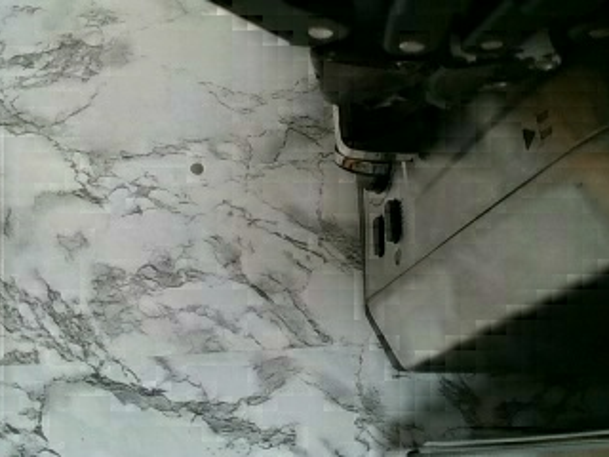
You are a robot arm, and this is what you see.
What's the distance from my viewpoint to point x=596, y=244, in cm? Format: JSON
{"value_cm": 13.0}
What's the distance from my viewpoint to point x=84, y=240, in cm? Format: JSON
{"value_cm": 25.1}
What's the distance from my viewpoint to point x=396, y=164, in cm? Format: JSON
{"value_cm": 21.8}
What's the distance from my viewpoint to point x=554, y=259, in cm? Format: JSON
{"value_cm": 14.1}
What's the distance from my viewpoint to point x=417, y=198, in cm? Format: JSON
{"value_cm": 19.8}
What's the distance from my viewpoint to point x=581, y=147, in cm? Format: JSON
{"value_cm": 12.7}
